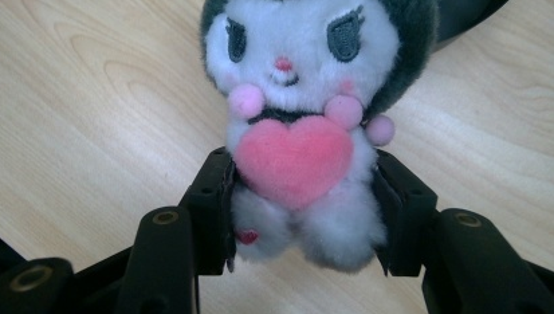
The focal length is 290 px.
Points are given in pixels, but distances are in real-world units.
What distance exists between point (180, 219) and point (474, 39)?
20.2 centimetres

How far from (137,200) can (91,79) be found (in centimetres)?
8.6

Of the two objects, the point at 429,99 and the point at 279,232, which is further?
the point at 429,99

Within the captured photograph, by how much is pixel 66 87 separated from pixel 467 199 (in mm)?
269

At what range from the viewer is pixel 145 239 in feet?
0.198

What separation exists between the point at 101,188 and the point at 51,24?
11.6cm

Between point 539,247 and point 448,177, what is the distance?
68 mm

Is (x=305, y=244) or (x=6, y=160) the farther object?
(x=6, y=160)

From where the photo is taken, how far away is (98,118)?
0.629ft

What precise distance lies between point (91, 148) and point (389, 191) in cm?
19.2

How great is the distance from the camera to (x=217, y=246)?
0.235 feet

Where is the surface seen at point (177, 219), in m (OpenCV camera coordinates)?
(-0.023, 0.014, 0.067)

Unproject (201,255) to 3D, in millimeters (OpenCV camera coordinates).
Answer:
(-19, 25, 73)

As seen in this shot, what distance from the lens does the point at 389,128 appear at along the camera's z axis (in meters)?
0.079

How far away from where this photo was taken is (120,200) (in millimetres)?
190

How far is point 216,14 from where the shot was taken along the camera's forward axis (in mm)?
73

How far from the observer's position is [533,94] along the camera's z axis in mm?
178

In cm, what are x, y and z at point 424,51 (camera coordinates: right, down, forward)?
(3.4, -2.4, 6.7)

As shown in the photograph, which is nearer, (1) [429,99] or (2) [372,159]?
(2) [372,159]

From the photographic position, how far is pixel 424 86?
7.13 inches

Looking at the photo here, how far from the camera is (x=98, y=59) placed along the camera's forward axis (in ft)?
0.630
